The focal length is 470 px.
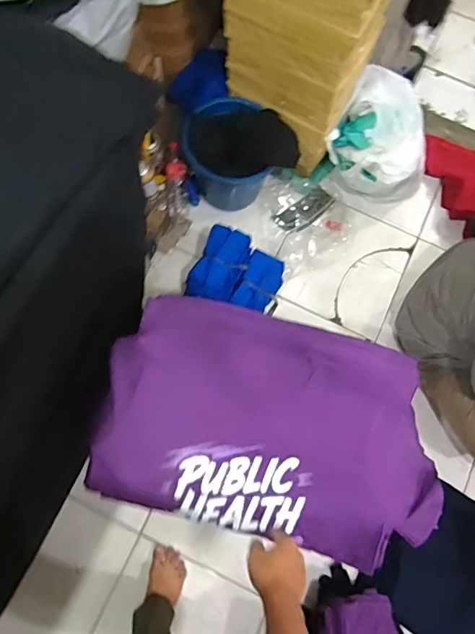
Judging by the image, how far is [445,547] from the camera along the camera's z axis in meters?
1.27

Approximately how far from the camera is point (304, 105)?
4.293 feet

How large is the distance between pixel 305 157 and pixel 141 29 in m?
0.56

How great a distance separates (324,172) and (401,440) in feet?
3.18

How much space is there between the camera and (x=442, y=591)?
123.9cm

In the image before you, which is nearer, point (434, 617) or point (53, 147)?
point (53, 147)

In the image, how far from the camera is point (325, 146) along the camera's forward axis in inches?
55.43

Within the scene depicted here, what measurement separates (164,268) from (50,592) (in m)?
0.94

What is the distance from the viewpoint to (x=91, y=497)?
1.30 metres

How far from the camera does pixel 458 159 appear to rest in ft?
4.92

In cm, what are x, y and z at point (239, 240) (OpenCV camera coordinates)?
(0.5, -20.1, 123.6)

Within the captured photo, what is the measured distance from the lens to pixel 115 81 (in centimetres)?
68.1

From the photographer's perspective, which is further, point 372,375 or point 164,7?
point 164,7

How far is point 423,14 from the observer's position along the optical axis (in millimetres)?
1294

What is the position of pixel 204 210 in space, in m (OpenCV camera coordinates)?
(-0.104, -0.338, 1.502)

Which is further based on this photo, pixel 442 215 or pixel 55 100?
pixel 442 215

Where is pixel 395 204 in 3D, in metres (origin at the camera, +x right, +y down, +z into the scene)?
(0.520, -0.370, 1.562)

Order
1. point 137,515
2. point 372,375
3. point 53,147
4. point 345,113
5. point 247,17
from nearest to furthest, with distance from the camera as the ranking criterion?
point 53,147, point 372,375, point 247,17, point 137,515, point 345,113

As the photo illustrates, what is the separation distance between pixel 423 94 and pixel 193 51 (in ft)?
3.01

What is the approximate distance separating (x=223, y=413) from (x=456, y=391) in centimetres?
71.4

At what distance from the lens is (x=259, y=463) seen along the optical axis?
2.796 ft

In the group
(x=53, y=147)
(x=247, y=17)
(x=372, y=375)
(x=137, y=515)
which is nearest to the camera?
(x=53, y=147)

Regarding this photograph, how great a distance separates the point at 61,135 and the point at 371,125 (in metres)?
1.06
